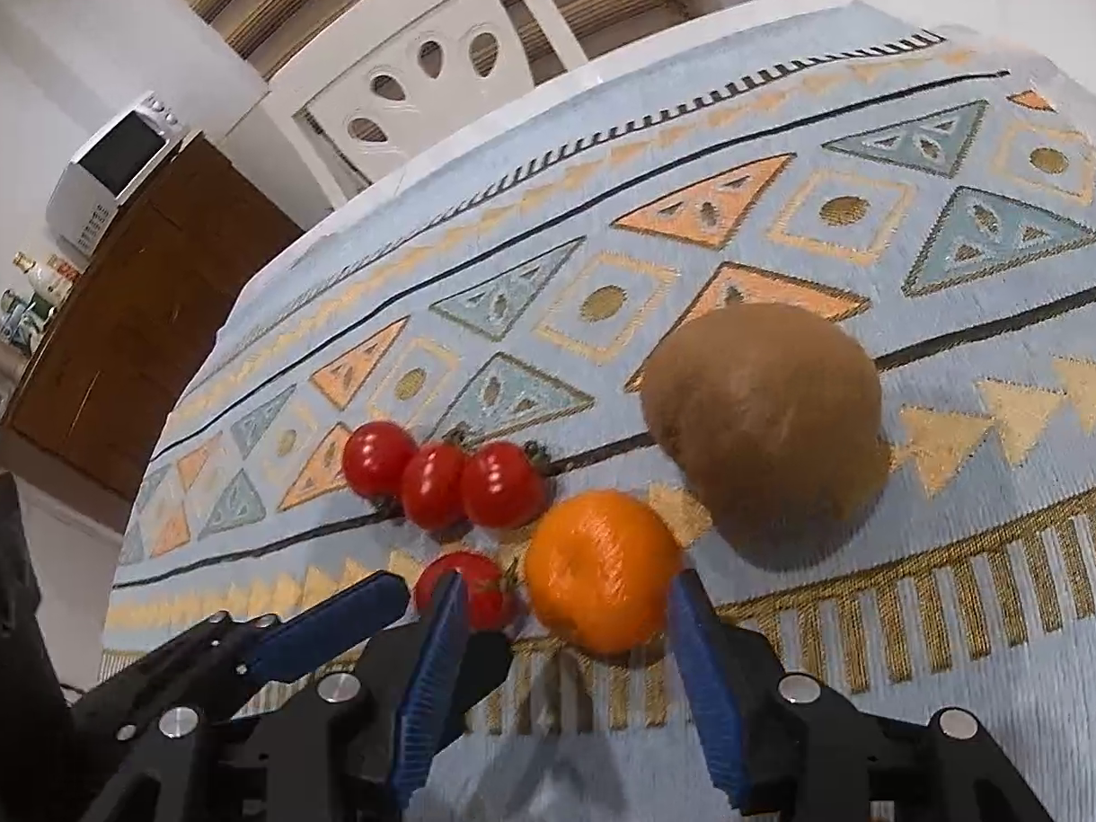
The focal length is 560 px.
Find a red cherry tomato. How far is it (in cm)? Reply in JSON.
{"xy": [381, 451], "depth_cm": 20.3}
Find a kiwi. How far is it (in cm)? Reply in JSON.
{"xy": [765, 402], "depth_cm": 11.1}
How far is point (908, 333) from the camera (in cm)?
14.3
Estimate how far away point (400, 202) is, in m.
0.41
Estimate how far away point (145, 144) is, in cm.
112.2
